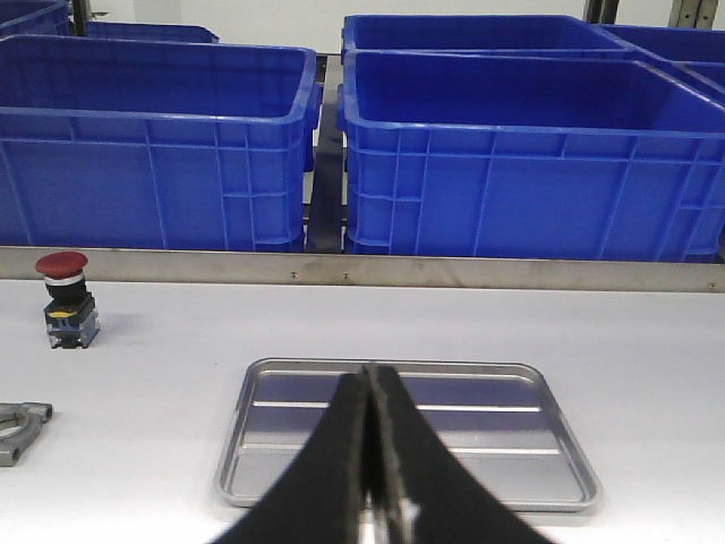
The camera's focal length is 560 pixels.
**Nearer to camera: the surface at 41,526, or the surface at 707,181?**
the surface at 41,526

**Could you estimate how far the surface at 238,508 is from the camera? Report lengths in cm.**
around 33.3 centimeters

**What's the camera's distance to the surface at 247,161? Report lengths in cm.**
around 54.5 centimeters

**What is the distance between the camera and the surface at 314,441? Report lengths in cm.**
around 8.6 centimeters

**Give an estimate of the distance between the surface at 710,43 and the surface at 314,441. Report lengths in cm.**
around 120.6 centimeters

